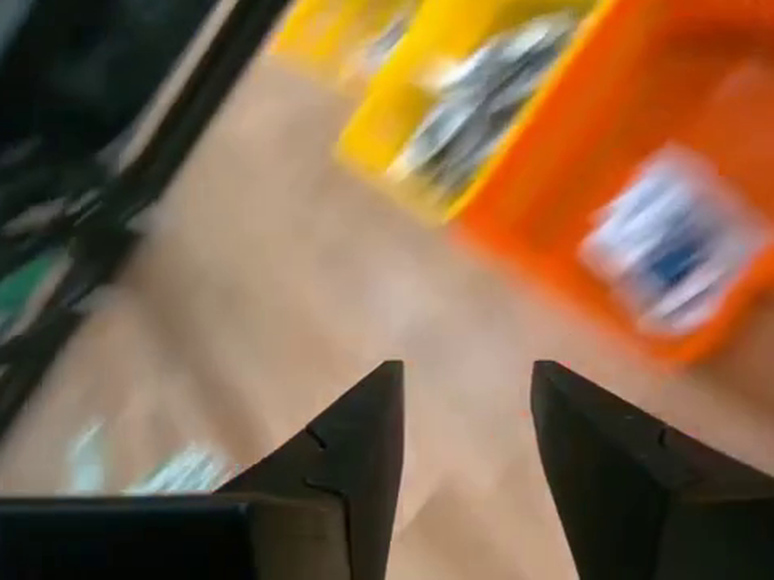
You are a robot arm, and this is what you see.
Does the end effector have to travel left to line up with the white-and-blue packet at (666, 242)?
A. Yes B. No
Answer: B.
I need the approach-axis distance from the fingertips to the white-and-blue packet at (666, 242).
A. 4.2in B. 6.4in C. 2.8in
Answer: A.
